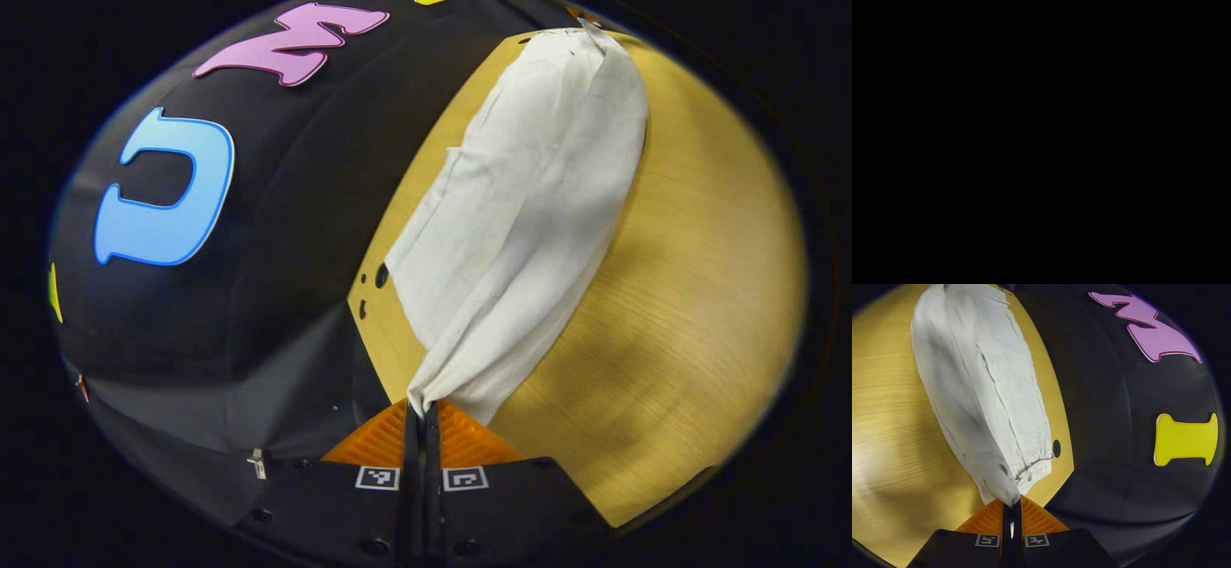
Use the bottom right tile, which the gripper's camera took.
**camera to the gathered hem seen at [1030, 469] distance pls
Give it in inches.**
It's roughly 10.9 inches from the lens.

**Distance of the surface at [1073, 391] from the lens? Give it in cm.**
Looks like 46.9 centimeters.

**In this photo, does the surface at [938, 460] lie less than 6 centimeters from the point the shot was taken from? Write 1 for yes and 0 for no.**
0

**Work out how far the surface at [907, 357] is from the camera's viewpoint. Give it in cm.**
Depth: 10.0 centimeters.

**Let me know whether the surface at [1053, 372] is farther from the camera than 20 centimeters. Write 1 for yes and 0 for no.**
1

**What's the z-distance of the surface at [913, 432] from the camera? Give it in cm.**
I'd estimate 10.9 centimeters.

